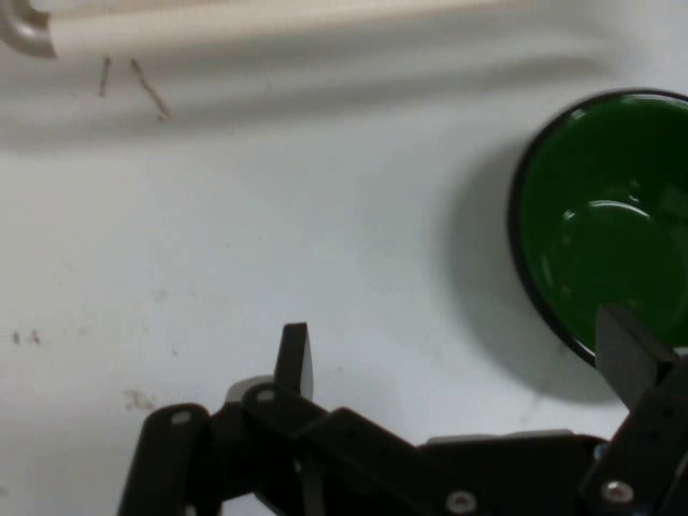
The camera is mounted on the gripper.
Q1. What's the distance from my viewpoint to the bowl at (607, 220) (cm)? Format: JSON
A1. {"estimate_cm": 35.1}

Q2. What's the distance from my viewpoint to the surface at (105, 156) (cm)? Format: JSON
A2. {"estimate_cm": 34.3}

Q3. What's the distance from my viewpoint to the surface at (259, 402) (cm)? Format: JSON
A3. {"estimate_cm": 13.1}

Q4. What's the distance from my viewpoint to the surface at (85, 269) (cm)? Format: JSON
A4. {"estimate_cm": 32.3}

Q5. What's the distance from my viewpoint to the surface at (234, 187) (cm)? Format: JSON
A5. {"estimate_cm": 34.5}

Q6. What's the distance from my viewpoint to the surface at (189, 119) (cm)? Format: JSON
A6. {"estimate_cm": 35.4}

